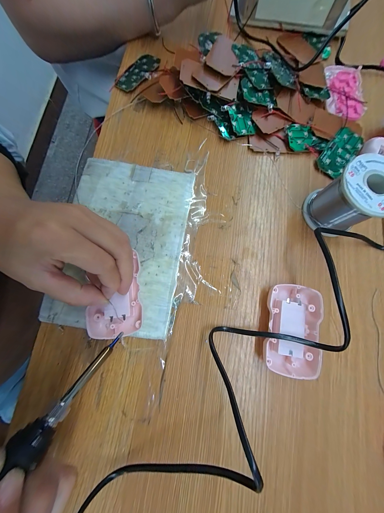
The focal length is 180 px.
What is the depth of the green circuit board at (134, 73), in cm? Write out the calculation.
Endpoints: (119, 89), (155, 57)
Real span ≈ 7.1 cm
Span in the image = √((155 - 119)² + (89 - 57)²) = 48 px
Distance = focal length × real span / span in the image = 180 × 7.1 / 48 = 26.6 cm
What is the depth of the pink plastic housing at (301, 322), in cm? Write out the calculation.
Endpoints: (294, 284), (291, 378)
Real span ≈ 9.9 cm
Span in the image = √((294 - 291)² + (378 - 284)²) = 94 px
Distance = focal length × real span / span in the image = 180 × 9.9 / 94 = 19.0 cm
